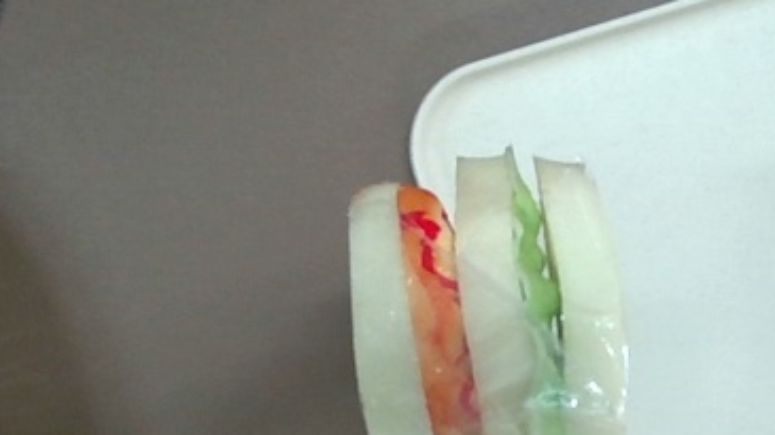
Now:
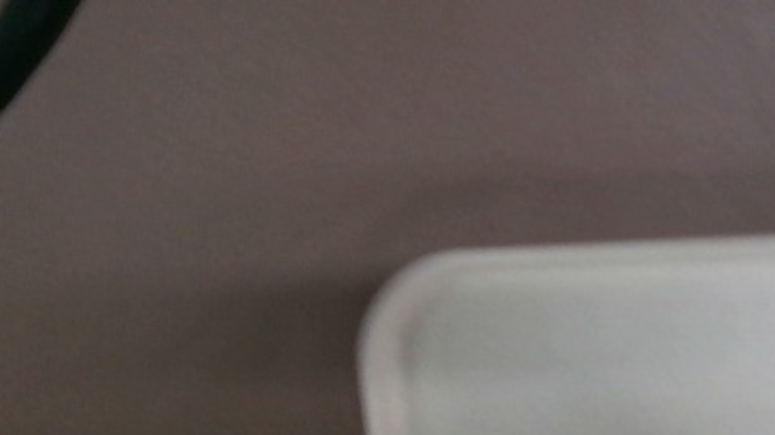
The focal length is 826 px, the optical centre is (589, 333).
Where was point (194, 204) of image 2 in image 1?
[258, 91]
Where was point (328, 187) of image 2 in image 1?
[358, 53]
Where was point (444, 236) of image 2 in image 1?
[454, 68]
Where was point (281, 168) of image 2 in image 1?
[319, 47]
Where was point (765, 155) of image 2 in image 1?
out of view
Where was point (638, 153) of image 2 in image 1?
out of view
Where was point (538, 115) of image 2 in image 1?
out of view
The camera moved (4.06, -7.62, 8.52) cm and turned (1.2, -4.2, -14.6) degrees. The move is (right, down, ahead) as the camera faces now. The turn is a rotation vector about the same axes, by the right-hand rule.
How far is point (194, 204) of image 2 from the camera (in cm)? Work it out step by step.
In image 1: (258, 91)
Lens distortion: small
With the camera's turn undone = (258, 91) rotated by (-1.2, 4.2, 14.6) degrees = (394, 49)
Parallax in x = 394 − 194 = 200 px
Pixels from centre = 394 − 589 = -195 px
Depth = (focal length × move right − pixels from centre × move ahead) / parallax = (826 × 4.06 − (-195) × 8.52) / 200 = (3353.56 − (-1661.4)) / 200 = 5014.96 / 200 = 25.1 cm
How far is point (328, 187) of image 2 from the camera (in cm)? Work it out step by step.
In image 1: (358, 53)
Lens distortion: small
With the camera's turn undone = (358, 53) rotated by (-1.2, 4.2, 14.6) degrees = (496, 35)
Parallax in x = 496 − 328 = 168 px
Pixels from centre = 496 − 589 = -93 px
Depth = (focal length × move right − pixels from centre × move ahead) / parallax = (826 × 4.06 − (-93) × 8.52) / 168 = (3353.56 − (-792.36)) / 168 = 4145.92 / 168 = 24.7 cm
